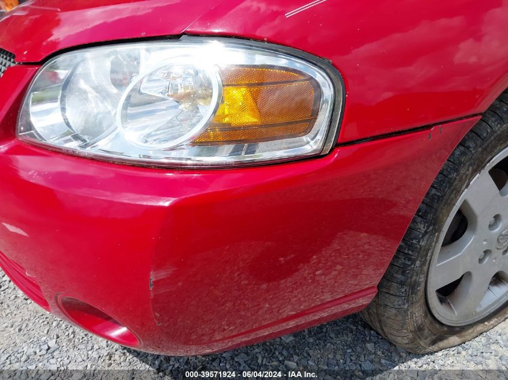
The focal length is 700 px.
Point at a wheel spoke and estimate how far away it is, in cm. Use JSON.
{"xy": [451, 262], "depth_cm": 144.4}
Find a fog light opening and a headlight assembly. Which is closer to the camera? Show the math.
Fog light opening: pixel (97, 322), depth ≈ 128.6 cm
Headlight assembly: pixel (183, 104), depth ≈ 111.0 cm
Compare the depths: 111.0 < 128.6
Answer: headlight assembly
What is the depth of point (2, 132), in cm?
118.8
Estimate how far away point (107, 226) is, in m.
1.080
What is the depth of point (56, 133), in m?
1.154
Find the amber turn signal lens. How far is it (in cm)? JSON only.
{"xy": [263, 105], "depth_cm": 109.3}
